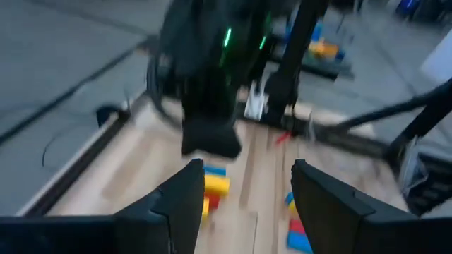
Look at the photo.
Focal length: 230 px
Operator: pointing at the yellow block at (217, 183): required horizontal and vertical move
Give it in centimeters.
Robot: left: 3.3 and down: 20.7
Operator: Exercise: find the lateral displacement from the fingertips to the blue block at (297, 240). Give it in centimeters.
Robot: right: 11.9
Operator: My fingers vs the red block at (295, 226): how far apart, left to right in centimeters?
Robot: right: 12.2
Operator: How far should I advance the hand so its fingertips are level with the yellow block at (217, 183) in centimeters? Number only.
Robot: 30.2
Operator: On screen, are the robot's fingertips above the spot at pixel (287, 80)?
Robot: no
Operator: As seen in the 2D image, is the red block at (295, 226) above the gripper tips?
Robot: no
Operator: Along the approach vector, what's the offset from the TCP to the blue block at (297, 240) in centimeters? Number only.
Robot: 23.2
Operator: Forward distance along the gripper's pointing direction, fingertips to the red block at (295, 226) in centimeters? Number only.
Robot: 26.0
